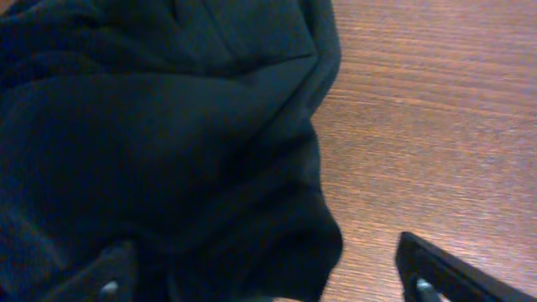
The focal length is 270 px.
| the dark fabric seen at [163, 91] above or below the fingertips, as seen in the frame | above |
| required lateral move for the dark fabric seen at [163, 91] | left |
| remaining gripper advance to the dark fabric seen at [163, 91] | 10 centimeters |
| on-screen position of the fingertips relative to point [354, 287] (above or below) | above |
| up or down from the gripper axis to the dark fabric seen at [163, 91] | up |
